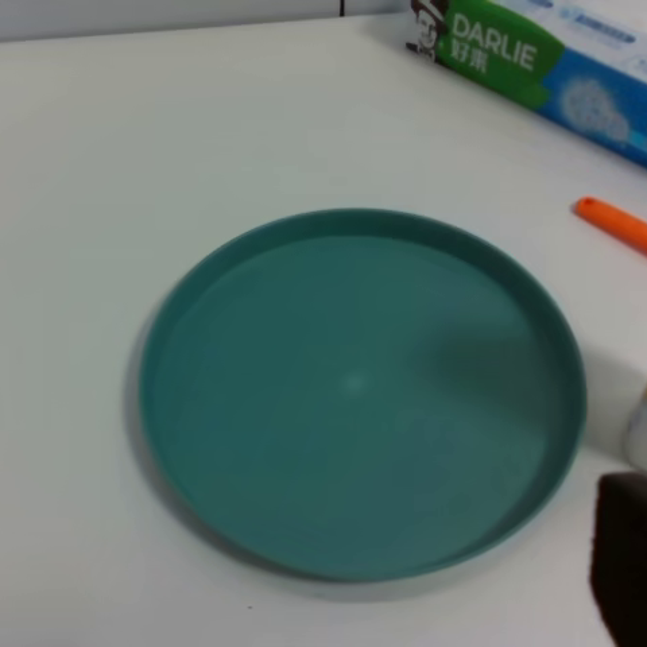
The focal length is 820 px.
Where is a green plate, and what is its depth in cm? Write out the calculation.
Position in the image: (363, 383)
Endpoints: (140, 394), (585, 394)
Size in the image = 585 - 140 = 445 px
Real size ≈ 22.3 cm
Depth = focal length * real size / size in the image = 820 * 22.3 / 445 = 41.1 cm
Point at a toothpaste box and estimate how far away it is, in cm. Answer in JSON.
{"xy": [569, 64], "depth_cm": 53.4}
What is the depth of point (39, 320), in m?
0.480
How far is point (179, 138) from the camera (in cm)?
58.6
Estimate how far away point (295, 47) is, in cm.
65.1
